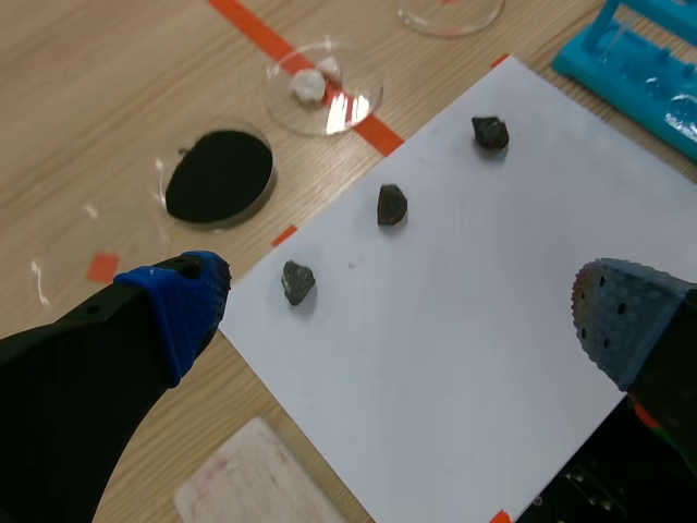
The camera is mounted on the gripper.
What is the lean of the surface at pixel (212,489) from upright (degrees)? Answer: 89°.
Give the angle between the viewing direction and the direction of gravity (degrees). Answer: 21°.
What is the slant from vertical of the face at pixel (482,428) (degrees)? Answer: 90°.
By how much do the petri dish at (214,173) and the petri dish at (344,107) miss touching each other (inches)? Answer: 0.6 in.
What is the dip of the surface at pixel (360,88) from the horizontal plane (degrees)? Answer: 0°.
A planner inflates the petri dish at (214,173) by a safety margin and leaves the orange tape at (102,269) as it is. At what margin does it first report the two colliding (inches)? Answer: 1.7 in.
